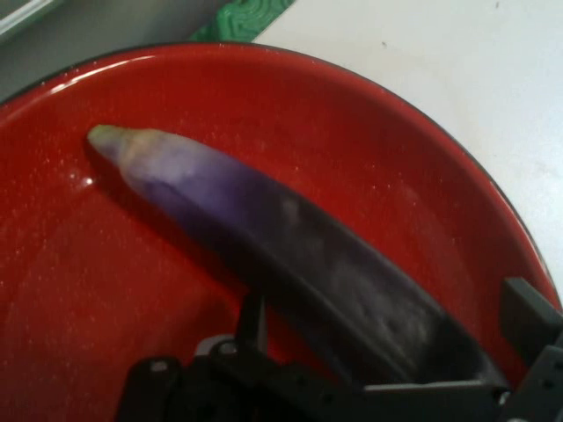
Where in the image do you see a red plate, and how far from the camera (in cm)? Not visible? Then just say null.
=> (x=105, y=335), 19.6 cm
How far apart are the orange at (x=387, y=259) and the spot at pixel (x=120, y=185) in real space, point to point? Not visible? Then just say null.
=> null
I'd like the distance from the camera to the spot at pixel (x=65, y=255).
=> 20.4 cm
